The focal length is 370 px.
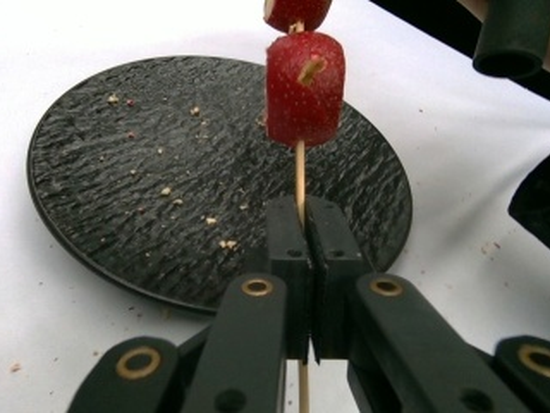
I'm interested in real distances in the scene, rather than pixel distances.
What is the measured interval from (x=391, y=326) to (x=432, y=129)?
0.987 ft

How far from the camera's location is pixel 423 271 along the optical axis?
0.21 m

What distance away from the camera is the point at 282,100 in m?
0.10

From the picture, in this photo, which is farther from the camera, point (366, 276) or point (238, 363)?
point (366, 276)

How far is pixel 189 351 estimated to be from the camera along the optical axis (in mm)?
65

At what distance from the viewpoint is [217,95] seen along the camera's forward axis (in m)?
0.26

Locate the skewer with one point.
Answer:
(298, 172)

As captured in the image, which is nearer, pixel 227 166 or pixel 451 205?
pixel 227 166

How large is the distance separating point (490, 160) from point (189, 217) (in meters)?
0.26

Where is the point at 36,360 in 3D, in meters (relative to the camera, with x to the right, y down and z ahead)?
(-0.089, 0.058, 0.136)

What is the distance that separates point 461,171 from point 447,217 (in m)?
0.06

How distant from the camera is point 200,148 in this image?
225 millimetres

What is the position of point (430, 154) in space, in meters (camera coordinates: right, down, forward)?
(0.122, -0.041, 0.298)

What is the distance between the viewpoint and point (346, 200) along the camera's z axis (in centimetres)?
21.7

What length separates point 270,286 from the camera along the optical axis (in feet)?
0.23

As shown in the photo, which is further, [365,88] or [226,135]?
[365,88]

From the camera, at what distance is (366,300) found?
0.07 m

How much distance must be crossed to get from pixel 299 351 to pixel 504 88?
17.89 inches

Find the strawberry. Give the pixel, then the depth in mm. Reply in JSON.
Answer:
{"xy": [306, 85], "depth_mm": 92}
